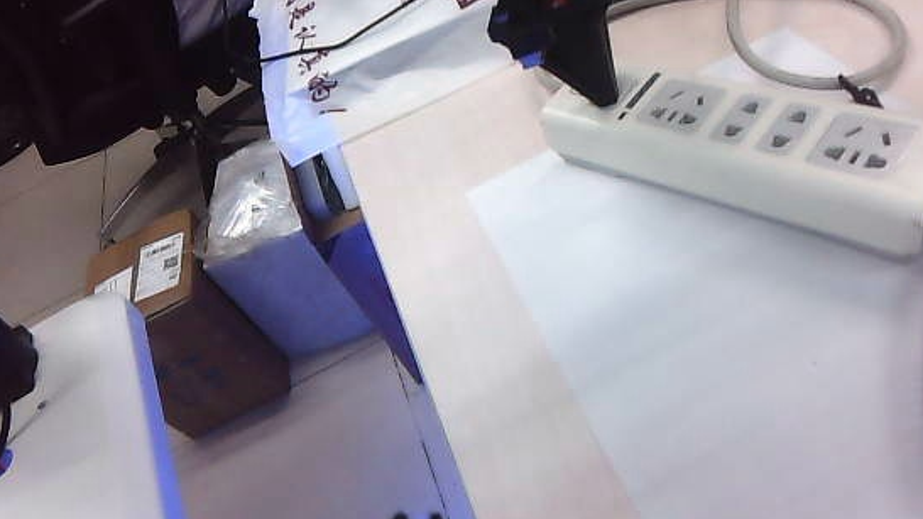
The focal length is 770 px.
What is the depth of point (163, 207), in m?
2.051
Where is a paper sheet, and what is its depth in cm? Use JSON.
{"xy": [742, 354], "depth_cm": 31.9}
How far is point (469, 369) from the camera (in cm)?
36.0
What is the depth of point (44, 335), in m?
0.498
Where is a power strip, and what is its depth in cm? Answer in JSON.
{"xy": [847, 171], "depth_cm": 32.0}
